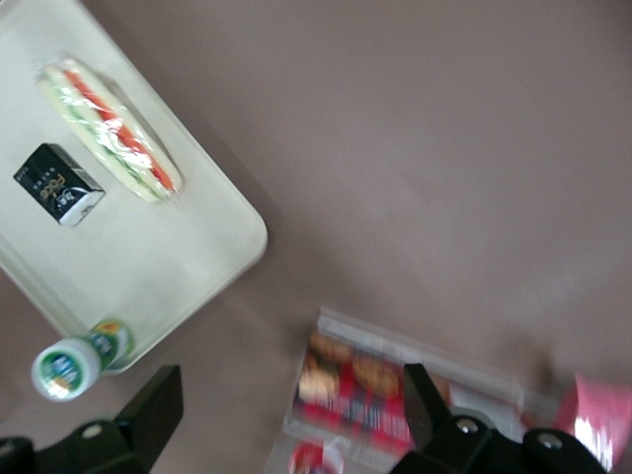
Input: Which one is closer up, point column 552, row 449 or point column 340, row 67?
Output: point column 552, row 449
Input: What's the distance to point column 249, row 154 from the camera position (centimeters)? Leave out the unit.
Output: 41.3
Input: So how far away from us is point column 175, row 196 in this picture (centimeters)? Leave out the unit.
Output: 42.1
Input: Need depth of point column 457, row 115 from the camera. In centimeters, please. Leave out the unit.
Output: 39.6
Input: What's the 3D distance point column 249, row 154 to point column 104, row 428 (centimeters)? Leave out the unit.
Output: 34.6
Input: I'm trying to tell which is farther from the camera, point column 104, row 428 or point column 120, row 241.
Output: point column 120, row 241
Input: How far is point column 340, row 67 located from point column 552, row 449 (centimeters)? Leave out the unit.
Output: 38.7
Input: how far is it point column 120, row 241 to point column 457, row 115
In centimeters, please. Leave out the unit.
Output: 39.4
